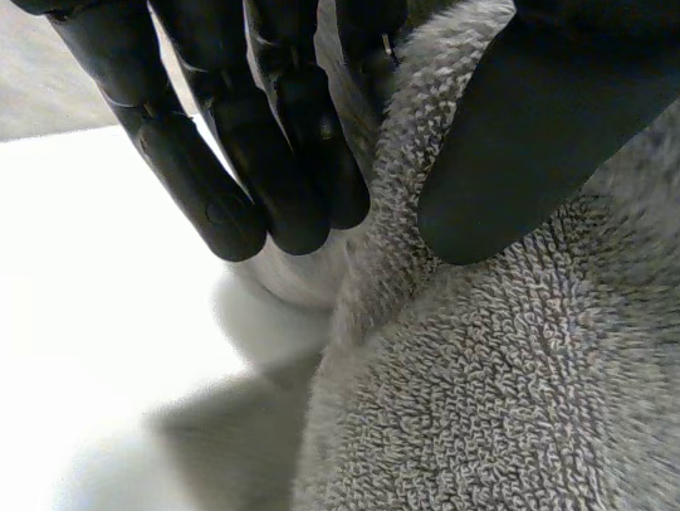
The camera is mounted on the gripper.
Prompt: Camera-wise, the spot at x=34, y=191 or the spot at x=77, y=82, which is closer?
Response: the spot at x=34, y=191

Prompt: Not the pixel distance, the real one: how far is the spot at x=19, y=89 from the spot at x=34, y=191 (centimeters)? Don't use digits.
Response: twenty-two centimetres

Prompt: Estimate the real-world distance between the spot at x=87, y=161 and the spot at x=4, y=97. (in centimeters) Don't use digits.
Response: sixteen centimetres

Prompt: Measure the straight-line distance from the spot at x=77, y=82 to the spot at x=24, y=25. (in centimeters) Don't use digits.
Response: seven centimetres

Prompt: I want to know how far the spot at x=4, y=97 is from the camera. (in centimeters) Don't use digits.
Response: fifty-six centimetres

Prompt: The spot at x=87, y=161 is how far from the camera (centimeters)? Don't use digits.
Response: fifty centimetres

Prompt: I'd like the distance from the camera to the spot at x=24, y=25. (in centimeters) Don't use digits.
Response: fifty-five centimetres

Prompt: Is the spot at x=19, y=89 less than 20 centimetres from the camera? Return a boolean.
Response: false

